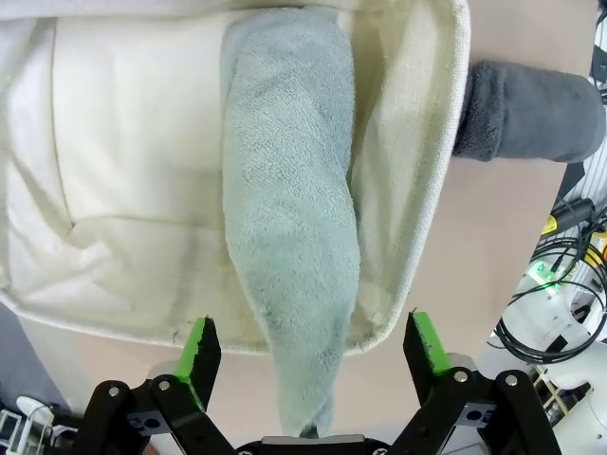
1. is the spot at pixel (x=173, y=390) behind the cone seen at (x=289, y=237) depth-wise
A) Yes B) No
B
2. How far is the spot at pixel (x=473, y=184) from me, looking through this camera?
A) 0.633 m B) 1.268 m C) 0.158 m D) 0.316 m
D
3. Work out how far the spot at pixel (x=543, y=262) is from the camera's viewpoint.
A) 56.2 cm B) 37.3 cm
A
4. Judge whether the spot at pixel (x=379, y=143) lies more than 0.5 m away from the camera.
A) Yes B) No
B
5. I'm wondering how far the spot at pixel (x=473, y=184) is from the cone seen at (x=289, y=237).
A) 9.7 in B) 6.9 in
A
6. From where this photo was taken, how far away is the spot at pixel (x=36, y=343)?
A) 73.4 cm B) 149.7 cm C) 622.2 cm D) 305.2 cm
B
